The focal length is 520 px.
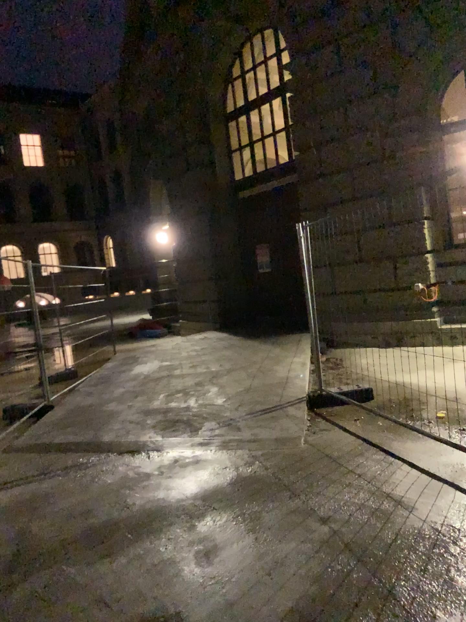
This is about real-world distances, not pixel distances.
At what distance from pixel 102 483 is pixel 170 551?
50.0 inches

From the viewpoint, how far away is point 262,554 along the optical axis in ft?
8.59

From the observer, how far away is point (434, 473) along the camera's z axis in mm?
3387

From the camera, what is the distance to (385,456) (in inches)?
149

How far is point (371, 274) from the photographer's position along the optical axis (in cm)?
428

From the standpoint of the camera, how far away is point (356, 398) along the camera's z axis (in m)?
4.58

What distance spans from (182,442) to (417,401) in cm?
202

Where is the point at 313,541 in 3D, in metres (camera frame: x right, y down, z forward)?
(0.42, 1.23, 2.68)

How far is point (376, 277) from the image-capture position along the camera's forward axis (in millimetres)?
4223

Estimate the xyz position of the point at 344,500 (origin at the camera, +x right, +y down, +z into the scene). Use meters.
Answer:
(0.68, 1.18, 3.12)

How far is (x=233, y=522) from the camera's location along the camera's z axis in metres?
2.98

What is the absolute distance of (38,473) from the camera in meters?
4.20

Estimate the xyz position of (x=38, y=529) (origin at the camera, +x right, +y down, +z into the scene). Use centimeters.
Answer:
(-119, 139, 318)

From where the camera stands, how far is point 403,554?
2494 mm

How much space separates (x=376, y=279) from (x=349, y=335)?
2.45 feet

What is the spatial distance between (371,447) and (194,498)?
147 centimetres

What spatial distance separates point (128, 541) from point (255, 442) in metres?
1.70
